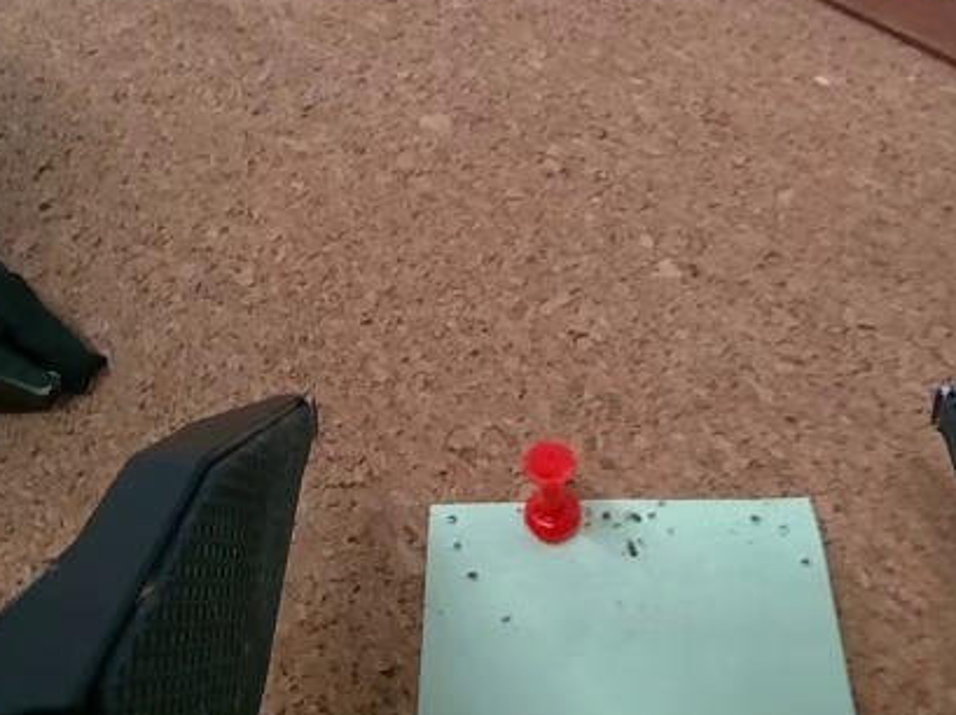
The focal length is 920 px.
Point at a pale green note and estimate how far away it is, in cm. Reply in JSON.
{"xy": [632, 702], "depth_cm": 10.5}
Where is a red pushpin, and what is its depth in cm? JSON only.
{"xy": [548, 487], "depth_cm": 11.2}
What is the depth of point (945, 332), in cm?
13.8
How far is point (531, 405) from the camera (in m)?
0.13
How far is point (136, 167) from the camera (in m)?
0.16
